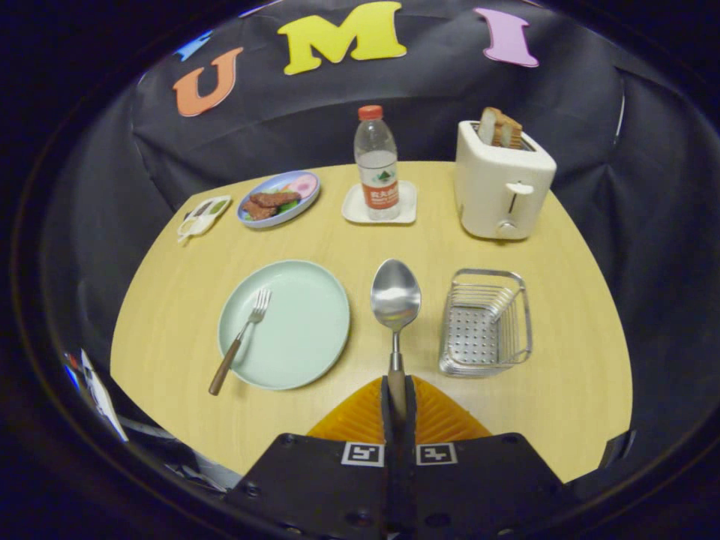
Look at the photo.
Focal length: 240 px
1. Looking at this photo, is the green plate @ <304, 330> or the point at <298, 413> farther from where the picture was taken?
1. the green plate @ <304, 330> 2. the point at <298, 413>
1. the green plate @ <304, 330>
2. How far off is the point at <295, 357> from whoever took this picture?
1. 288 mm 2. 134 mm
1. 288 mm
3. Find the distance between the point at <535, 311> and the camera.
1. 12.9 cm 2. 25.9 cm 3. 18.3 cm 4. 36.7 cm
2. 25.9 cm
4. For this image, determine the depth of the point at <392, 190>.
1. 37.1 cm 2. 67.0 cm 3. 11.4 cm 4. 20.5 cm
1. 37.1 cm
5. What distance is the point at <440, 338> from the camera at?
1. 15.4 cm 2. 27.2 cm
2. 27.2 cm
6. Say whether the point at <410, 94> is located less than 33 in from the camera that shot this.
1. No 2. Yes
2. Yes
